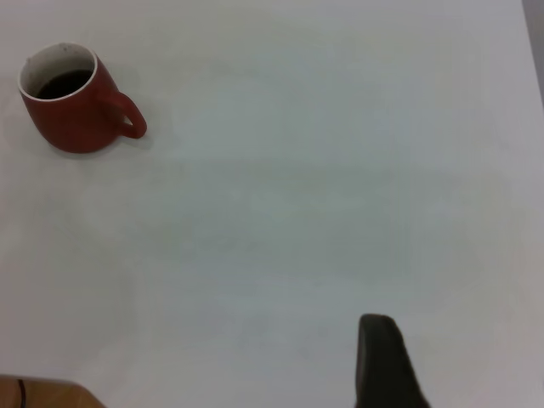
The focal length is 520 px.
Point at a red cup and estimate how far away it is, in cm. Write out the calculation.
Pixel: (82, 121)
Edges: (37, 128), (111, 79)
Apparent span = sqrt((111 - 37)^2 + (128 - 79)^2) = 89 px
Physical span ≈ 9.4 cm
Depth = focal length * physical span / apparent span = 520 * 9.4 / 89 = 54.9 cm
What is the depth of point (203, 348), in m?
0.475
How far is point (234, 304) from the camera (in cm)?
49.4
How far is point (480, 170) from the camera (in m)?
0.557
